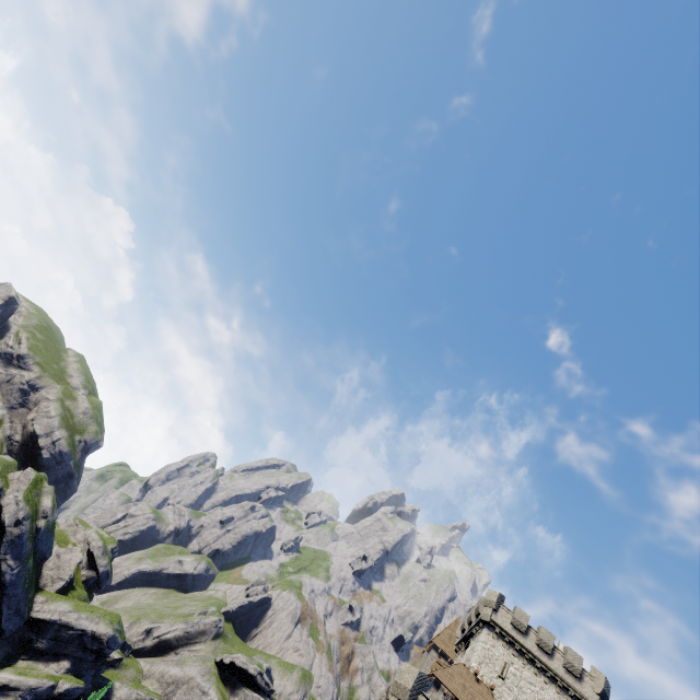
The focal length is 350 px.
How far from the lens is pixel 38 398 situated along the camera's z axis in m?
62.8

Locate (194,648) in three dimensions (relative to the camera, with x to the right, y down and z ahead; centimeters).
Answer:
(-2753, 5264, 6181)

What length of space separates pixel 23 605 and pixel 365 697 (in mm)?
76228

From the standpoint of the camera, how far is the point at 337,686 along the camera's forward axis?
76188 mm

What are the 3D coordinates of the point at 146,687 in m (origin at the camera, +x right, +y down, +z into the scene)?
(-28.52, 47.18, 48.94)

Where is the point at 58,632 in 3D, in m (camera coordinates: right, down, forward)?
(-33.73, 32.72, 40.50)

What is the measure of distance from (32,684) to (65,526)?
21.4 m

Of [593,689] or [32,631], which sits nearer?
[593,689]

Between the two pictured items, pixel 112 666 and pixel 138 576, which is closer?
pixel 112 666

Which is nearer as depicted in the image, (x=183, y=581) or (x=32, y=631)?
(x=32, y=631)

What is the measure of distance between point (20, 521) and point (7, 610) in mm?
9061

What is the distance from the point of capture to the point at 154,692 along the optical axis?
4866 centimetres

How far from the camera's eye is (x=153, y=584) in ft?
249

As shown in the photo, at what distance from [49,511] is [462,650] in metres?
51.3

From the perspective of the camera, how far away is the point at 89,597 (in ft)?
162

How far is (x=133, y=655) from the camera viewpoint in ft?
182

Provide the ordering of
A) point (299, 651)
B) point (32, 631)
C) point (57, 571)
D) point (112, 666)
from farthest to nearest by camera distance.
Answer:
point (299, 651) → point (112, 666) → point (57, 571) → point (32, 631)

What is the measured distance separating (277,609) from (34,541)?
56.8m

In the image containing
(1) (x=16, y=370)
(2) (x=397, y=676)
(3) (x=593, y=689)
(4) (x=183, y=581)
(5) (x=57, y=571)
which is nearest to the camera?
(2) (x=397, y=676)

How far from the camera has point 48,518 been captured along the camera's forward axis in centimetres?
4259

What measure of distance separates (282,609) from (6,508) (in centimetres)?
6278

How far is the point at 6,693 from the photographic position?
36250 millimetres

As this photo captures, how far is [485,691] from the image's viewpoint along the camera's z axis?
101 feet
